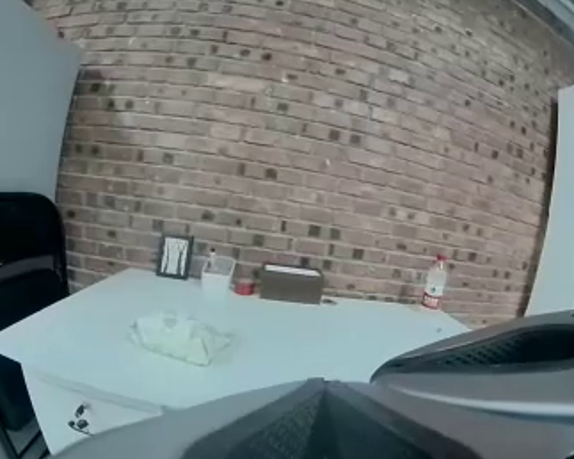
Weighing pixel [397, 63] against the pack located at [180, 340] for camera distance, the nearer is the pack located at [180, 340].
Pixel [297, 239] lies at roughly 0.96 m from the camera.
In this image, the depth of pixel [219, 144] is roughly 0.91 m.
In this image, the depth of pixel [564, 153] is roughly 0.88 m.
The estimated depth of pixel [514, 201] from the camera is 0.99 m.
